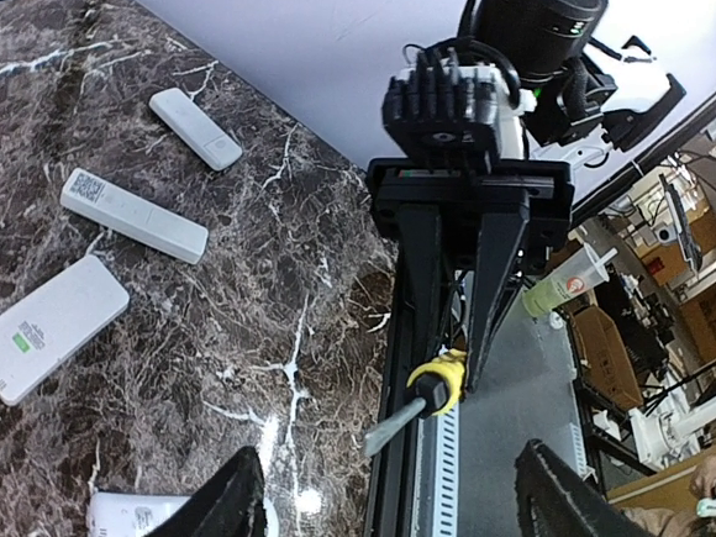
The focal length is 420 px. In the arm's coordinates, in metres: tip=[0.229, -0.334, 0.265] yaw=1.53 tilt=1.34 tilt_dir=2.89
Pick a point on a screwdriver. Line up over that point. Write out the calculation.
Screwdriver: pixel (435, 383)
Spot straight below the gripper: (161, 525)
Offset right in the image ≈ 0.029 m
Offset up in the image ≈ 0.037 m
Image right, in the arm's axes = (cos(yaw), sin(yaw)) = (cos(1.53), sin(1.53)) = (0.041, 0.999)
Image up, in the arm's axes = (-sin(yaw), cos(yaw)) = (-0.999, 0.041)
Move = offset right × image right + offset up × image up = 0.029 × (0.041, 0.999) + 0.037 × (-0.999, 0.041) = (-0.036, 0.030) m
Target = tip + move = (0.229, -0.334) + (-0.036, 0.030) = (0.193, -0.304) m
Distance to move = √((-0.036)² + 0.030²) = 0.047 m
Lined up before the move (within 0.02 m)? 0.047 ≥ 0.02, so no
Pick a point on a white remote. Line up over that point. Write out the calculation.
White remote: pixel (89, 196)
Spot straight below the gripper: (161, 525)
Offset right in the image ≈ -0.151 m
Offset up in the image ≈ 0.229 m
Image right, in the arm's axes = (cos(yaw), sin(yaw)) = (cos(1.53), sin(1.53)) = (0.041, 0.999)
Image up, in the arm's axes = (-sin(yaw), cos(yaw)) = (-0.999, 0.041)
Move = offset right × image right + offset up × image up = -0.151 × (0.041, 0.999) + 0.229 × (-0.999, 0.041) = (-0.235, -0.141) m
Target = tip + move = (0.229, -0.334) + (-0.235, -0.141) = (-0.006, -0.475) m
Distance to move = √((-0.235)² + (-0.141)²) = 0.274 m
Lined up before the move (within 0.02 m)? 0.274 ≥ 0.02, so no
